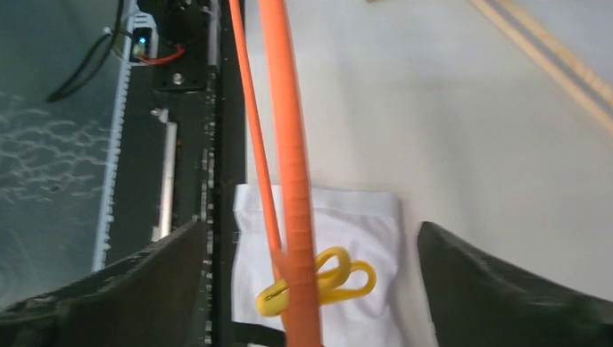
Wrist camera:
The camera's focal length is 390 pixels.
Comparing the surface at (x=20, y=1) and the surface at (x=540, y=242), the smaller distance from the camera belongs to the surface at (x=540, y=242).
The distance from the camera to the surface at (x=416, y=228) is 43.5 cm.
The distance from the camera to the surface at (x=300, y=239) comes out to 14.1 cm.
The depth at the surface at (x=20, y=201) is 45.2 cm.
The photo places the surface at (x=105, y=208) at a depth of 44.6 cm.
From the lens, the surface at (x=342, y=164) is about 47.0 cm away.
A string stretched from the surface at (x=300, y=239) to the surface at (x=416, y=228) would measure 32.2 cm.
